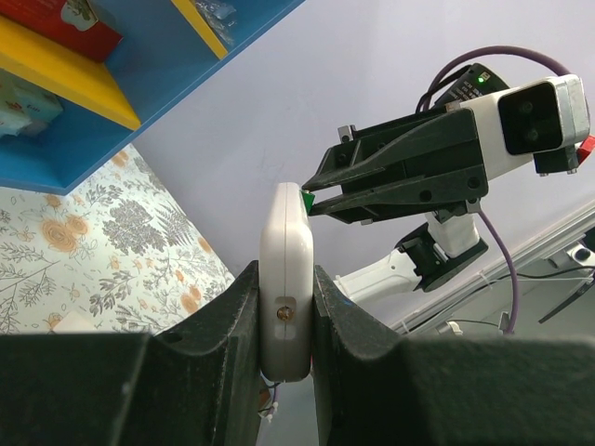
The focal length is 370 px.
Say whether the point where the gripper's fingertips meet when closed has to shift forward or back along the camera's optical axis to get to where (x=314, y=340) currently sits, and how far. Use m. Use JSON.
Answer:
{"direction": "back", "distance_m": 0.039}

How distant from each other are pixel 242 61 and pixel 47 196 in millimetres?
494

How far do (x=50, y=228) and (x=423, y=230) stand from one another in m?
0.536

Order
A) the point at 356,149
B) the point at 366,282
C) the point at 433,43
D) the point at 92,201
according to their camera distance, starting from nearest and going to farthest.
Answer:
the point at 356,149 → the point at 92,201 → the point at 366,282 → the point at 433,43

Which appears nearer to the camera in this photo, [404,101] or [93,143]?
[93,143]

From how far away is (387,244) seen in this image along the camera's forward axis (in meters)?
0.839

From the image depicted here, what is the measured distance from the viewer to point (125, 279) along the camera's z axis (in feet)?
1.549

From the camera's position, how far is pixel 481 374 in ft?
0.102

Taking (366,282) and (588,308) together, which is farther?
(588,308)

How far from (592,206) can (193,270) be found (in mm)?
853

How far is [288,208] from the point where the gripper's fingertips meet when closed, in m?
0.031

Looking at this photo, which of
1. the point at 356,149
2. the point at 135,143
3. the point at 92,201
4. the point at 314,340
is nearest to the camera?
the point at 314,340

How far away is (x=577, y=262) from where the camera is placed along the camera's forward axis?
79.1 centimetres

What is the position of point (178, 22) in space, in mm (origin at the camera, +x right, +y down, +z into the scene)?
(-130, -238, 422)

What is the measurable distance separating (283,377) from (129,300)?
1.307ft

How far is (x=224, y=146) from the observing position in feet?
2.636

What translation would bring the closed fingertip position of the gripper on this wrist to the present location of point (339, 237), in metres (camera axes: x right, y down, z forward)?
(0.116, 0.007, 0.694)

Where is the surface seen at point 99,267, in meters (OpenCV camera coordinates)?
(-0.232, 0.050, 0.443)

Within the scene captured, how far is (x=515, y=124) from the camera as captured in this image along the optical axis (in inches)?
9.36

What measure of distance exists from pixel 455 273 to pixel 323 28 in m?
0.550

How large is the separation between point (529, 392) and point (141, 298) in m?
0.500

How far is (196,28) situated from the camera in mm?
356

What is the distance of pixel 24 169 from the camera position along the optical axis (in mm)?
410

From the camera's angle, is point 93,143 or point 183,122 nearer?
point 93,143

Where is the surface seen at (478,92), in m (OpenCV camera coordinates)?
(0.155, -0.111, 0.298)

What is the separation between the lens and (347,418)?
64mm

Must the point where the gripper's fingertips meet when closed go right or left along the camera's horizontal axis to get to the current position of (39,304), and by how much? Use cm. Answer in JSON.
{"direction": "left", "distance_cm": 23.3}
